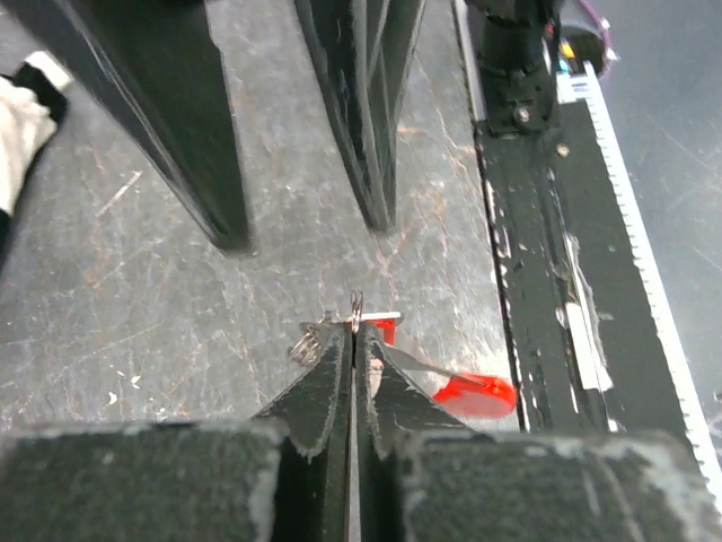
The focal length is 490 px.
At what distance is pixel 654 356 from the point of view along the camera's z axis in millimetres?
377

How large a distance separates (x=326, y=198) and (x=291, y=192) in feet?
0.127

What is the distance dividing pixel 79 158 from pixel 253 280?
0.291 metres

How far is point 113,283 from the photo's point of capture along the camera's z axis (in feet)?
1.604

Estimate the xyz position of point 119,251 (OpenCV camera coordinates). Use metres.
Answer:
(-0.252, -0.021, 0.505)

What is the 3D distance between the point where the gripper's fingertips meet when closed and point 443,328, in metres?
0.278

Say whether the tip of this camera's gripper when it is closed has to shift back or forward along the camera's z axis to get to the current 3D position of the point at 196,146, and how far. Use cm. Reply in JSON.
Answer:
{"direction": "back", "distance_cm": 2.4}

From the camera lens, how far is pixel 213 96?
0.136 m

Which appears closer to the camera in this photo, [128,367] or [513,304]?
[513,304]

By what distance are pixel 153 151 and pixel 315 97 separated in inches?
18.51

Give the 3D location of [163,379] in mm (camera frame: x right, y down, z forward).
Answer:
(-178, 98, 436)

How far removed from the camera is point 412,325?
421mm

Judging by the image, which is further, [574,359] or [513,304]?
[513,304]

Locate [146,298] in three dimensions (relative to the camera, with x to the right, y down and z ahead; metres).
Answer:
(-0.210, 0.027, 0.476)

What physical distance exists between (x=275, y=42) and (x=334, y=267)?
12.93 inches

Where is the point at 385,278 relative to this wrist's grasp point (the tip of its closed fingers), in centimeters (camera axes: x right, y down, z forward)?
(2.4, -1.2, 29.5)

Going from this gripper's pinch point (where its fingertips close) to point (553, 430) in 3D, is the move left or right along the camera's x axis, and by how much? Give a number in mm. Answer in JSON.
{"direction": "right", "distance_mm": 148}

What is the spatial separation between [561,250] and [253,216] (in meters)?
0.297

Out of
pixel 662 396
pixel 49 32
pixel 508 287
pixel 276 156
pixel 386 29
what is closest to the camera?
pixel 49 32

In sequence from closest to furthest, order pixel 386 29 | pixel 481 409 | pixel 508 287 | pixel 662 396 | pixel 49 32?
pixel 49 32
pixel 386 29
pixel 481 409
pixel 662 396
pixel 508 287

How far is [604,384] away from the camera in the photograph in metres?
0.374

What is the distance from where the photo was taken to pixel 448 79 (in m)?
0.534

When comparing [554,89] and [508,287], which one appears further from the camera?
[554,89]

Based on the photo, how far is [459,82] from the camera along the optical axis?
1.740ft

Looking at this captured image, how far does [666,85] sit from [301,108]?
0.379m

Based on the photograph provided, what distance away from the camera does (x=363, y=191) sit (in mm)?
120

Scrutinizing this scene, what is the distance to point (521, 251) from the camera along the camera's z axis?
0.434m
